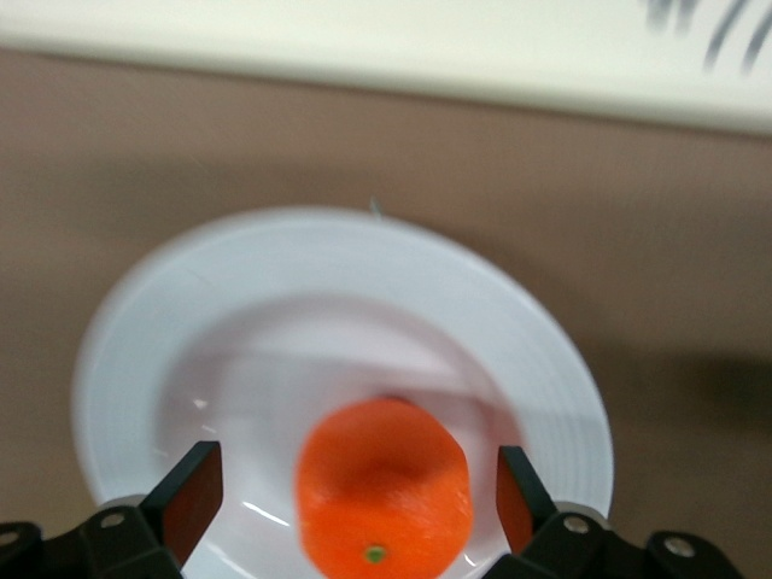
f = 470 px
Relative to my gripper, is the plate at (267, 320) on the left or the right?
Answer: left
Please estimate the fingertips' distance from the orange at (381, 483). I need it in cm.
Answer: 1.1 cm
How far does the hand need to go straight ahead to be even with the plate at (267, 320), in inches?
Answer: 1.2 in
